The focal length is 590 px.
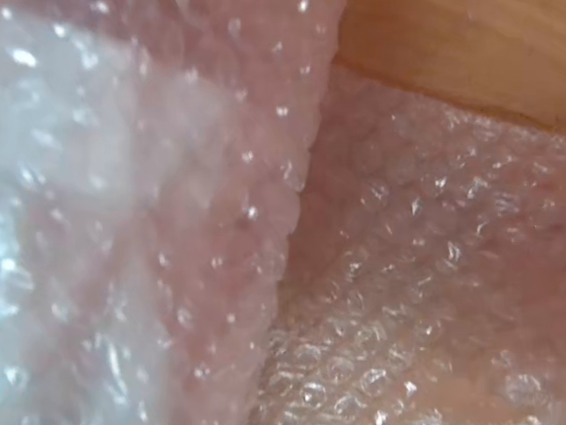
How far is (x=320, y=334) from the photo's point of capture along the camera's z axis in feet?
0.56

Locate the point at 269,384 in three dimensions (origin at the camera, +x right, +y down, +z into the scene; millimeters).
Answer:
(-3, 47, 171)

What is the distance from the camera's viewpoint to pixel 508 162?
17.0cm

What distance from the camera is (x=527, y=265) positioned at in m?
0.17

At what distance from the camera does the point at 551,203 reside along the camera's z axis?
16.9cm

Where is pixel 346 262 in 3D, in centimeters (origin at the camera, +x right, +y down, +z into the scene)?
(1.9, 1.4, 17.1)

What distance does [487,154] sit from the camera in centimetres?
17.0

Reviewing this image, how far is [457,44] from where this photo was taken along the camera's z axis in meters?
0.17

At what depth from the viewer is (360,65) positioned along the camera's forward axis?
0.17 m

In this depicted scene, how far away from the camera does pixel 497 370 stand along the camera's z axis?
16.8 centimetres

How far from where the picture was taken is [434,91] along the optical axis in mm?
172
